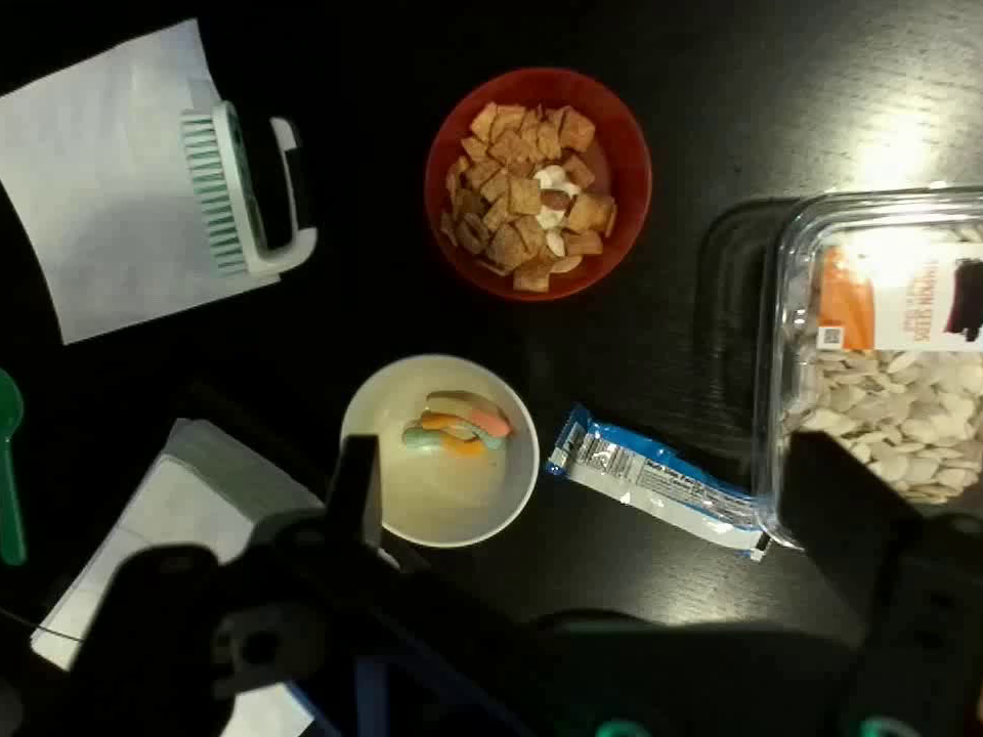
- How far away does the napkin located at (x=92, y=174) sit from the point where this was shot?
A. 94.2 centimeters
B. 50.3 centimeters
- B
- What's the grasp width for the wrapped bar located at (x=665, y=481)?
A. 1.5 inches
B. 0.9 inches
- A
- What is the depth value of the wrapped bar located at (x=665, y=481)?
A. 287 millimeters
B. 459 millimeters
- B
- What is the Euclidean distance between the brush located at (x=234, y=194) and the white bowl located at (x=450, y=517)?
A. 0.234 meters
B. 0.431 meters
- A
